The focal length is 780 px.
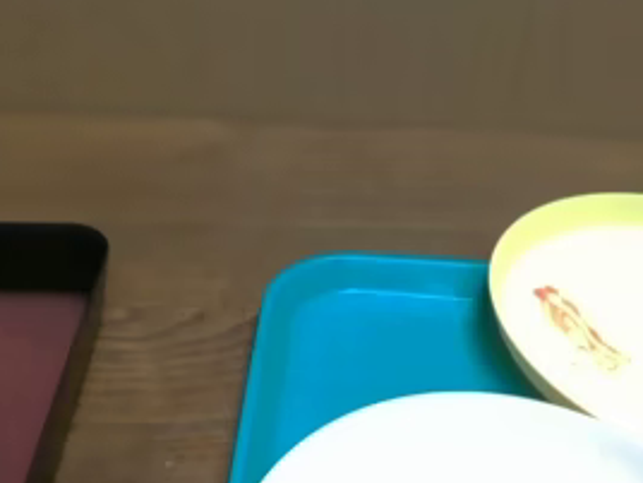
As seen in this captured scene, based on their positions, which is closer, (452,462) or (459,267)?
(452,462)

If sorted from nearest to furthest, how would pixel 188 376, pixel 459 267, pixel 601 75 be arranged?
pixel 188 376, pixel 459 267, pixel 601 75

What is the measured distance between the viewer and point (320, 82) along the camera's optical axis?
610 millimetres

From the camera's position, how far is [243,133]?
23.32 inches

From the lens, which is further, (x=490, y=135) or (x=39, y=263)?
(x=490, y=135)

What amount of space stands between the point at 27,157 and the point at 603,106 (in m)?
0.440

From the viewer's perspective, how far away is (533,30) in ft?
1.934

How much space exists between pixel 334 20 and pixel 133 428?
0.365 meters

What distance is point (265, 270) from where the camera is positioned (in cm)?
43.7

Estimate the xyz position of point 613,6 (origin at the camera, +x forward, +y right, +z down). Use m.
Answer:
(0.581, 0.217, -0.176)

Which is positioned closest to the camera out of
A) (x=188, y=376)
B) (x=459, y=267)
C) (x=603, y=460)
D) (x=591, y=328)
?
(x=603, y=460)

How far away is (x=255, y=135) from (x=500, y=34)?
0.201 meters

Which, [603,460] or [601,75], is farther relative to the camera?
[601,75]

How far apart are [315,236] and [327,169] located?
9.0cm

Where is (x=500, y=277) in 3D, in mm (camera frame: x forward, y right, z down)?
(382, 87, 17)

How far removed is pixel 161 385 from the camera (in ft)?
1.164

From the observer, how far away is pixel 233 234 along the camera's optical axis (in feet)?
1.538

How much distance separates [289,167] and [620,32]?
0.898ft

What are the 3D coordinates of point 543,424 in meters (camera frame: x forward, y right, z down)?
(0.314, 0.088, 0.072)

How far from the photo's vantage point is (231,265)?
0.441m

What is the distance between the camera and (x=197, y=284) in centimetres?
42.3

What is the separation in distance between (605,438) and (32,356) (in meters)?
0.251

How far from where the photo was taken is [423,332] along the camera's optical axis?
1.291 ft
